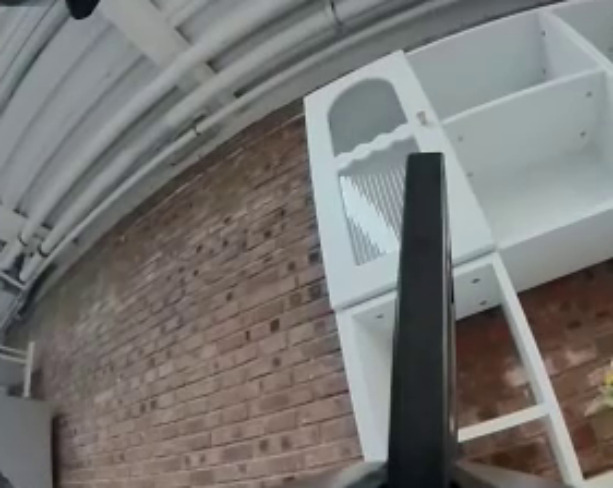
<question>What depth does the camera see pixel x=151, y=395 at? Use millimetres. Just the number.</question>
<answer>1245</answer>
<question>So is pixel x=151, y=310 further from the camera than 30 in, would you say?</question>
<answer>Yes.</answer>
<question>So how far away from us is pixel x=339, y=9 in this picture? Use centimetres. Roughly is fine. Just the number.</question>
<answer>123</answer>
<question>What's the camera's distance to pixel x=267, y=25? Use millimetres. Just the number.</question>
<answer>1446</answer>
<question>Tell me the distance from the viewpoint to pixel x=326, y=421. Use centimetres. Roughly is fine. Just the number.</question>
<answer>79</answer>
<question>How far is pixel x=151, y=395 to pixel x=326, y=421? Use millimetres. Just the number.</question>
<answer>812</answer>
